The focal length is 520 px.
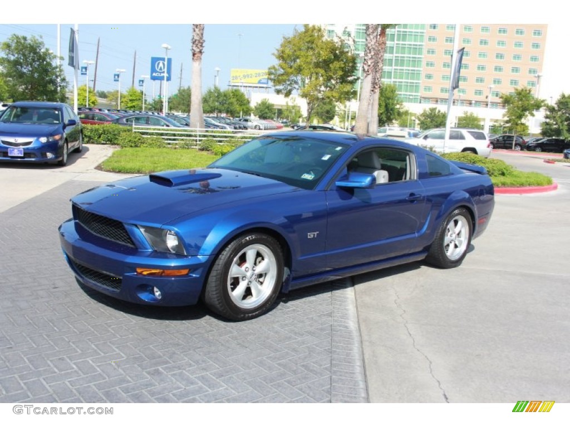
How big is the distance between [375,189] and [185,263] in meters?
2.25

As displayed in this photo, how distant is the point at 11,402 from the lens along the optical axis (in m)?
2.96

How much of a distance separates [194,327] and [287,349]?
2.62 feet

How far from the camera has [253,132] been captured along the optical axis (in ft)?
86.6

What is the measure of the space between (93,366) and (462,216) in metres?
4.62

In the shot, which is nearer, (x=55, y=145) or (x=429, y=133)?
(x=55, y=145)

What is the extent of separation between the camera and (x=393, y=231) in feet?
17.7

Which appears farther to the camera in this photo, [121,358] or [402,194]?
[402,194]

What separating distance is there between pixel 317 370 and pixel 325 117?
7271 cm

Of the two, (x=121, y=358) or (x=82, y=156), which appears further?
(x=82, y=156)

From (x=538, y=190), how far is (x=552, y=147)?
34.1m

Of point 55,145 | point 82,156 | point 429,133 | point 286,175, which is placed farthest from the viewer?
point 429,133

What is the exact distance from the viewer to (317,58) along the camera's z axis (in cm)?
3659

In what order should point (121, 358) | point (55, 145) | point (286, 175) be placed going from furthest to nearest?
point (55, 145)
point (286, 175)
point (121, 358)

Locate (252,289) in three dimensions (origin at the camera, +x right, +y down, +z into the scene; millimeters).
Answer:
(-264, 632, 4316)

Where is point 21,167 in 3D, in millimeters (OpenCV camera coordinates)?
(-6498, -1135, 12906)

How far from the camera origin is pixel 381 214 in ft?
17.1

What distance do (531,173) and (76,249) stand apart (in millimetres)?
16855

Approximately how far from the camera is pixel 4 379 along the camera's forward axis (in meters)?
3.18

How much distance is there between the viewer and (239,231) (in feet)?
13.4

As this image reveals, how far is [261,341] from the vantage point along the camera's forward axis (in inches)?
157

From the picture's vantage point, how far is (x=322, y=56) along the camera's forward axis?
35.9 meters

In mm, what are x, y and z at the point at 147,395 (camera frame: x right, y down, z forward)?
(-819, 1089, 3119)
